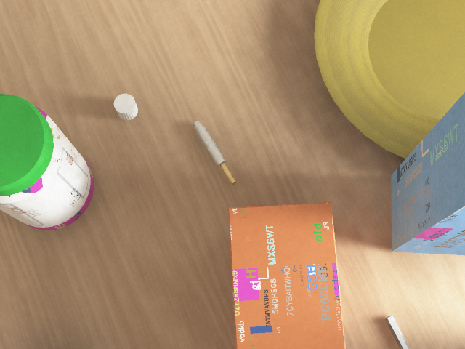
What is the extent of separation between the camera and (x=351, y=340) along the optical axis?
461 mm

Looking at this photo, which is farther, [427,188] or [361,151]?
[361,151]

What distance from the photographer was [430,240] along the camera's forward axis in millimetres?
421

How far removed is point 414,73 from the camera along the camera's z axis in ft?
1.663

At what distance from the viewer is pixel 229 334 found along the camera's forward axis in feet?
1.517

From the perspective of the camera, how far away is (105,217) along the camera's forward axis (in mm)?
485

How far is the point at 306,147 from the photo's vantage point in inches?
19.56

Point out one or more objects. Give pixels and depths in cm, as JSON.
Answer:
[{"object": "plug", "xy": [213, 149], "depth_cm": 48.9}]

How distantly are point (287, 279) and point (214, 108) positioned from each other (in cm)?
16.4

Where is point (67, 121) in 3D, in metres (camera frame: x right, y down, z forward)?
(-0.127, -0.040, 0.504)

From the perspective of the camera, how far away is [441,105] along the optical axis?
0.500 meters

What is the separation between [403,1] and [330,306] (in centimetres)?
26.4

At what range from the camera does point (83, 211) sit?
0.476 m

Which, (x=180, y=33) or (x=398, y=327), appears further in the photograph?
(x=180, y=33)

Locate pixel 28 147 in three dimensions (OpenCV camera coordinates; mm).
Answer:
(-116, -15, 374)

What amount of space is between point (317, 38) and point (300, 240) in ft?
0.564

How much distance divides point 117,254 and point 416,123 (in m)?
0.242
